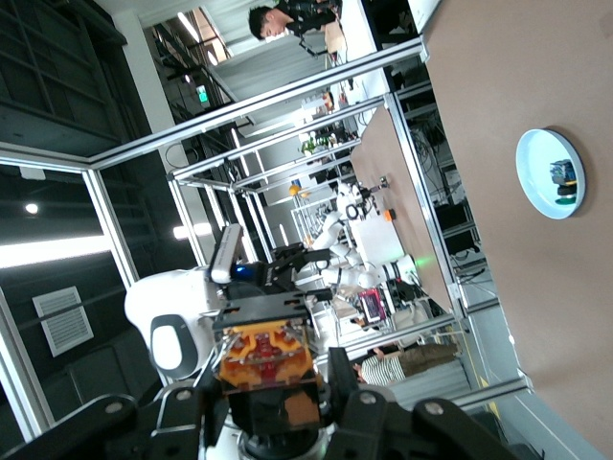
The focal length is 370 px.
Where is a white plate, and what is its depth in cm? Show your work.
Position in the image: (541, 148)
Edges: (536, 129), (565, 217)
Apparent span = sqrt((565 - 536)**2 + (217 - 129)**2) = 93 px
Actual span ~ 18.0 cm
Depth = focal length * actual span / apparent span = 370 * 18.0 / 93 = 71.6 cm
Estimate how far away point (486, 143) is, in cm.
96.2
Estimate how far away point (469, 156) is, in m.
1.087
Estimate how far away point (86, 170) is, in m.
1.221
